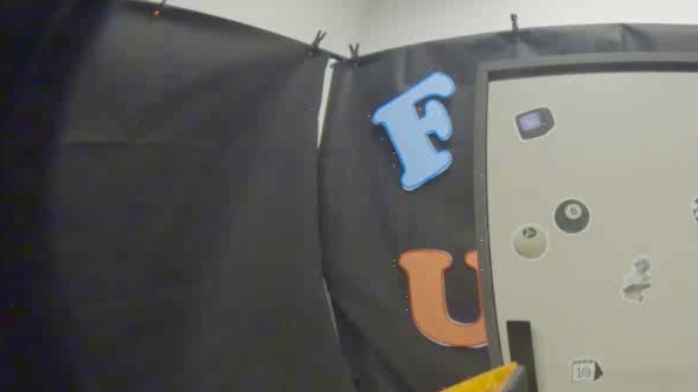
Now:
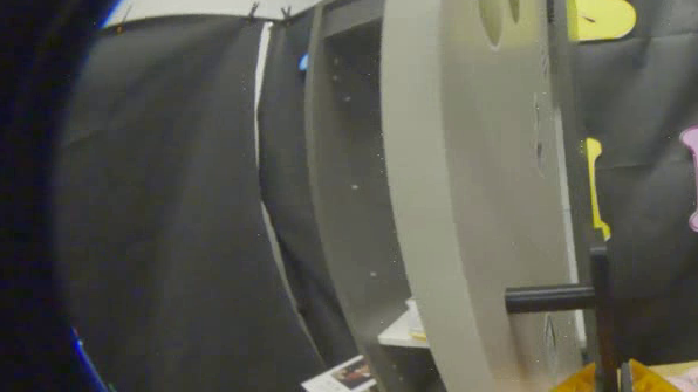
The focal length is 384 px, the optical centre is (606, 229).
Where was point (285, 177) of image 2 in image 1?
[341, 237]
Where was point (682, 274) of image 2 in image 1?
out of view
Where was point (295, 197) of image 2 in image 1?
[351, 256]
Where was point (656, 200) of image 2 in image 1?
out of view
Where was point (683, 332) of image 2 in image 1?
out of view
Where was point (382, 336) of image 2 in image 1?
out of view
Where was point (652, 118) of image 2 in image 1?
out of view
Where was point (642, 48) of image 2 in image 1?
out of view
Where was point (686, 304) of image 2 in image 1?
out of view
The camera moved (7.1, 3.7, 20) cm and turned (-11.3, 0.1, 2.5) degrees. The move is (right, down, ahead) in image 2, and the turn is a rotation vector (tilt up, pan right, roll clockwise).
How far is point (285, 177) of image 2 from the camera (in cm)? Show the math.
Match in image 1: (341, 237)
Lens distortion: too large to triangulate
Depth ≈ 80.0 cm
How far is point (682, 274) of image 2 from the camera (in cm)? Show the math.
Match in image 1: out of view, so can't triangulate
Depth ≈ 105.9 cm
